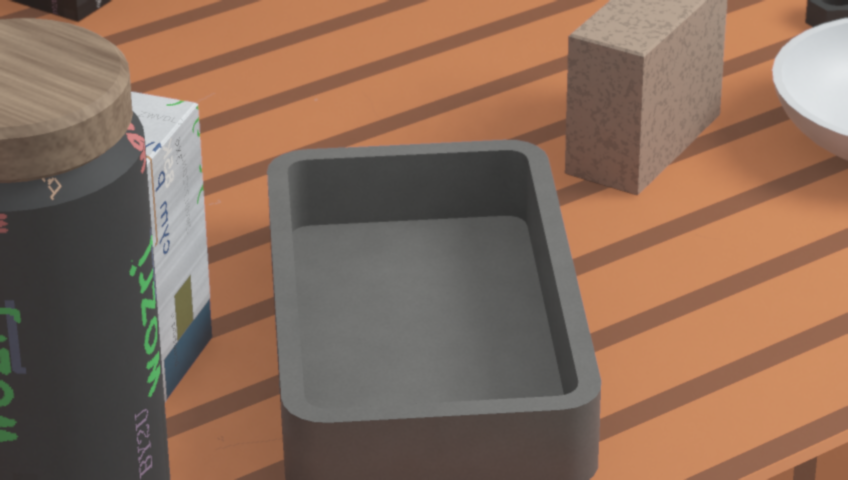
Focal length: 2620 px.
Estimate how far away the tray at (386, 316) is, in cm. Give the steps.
True size ≈ 8.9 cm
Opposite edges: (275, 322), (583, 307)
Size in pixels = sqrt((583 - 275)^2 + (322 - 307)^2) = 308 px
Depth = focal length * true size / size in pixels = 2620 * 8.9 / 308 = 75.7 cm
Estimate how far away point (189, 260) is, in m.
0.77
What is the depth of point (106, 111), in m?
0.61
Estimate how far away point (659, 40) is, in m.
0.84
